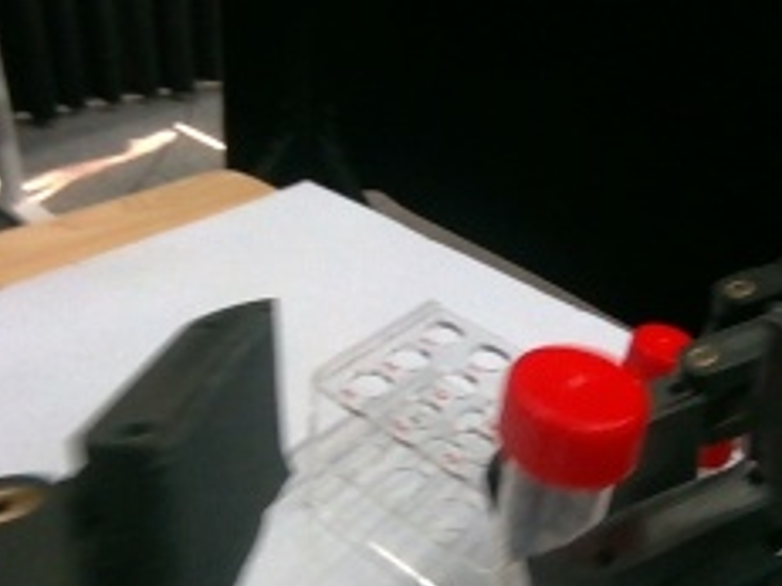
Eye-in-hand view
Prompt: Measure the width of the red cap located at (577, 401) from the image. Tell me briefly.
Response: Close to 19 mm.

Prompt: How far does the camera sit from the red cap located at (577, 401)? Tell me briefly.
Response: Estimated at 104 mm.

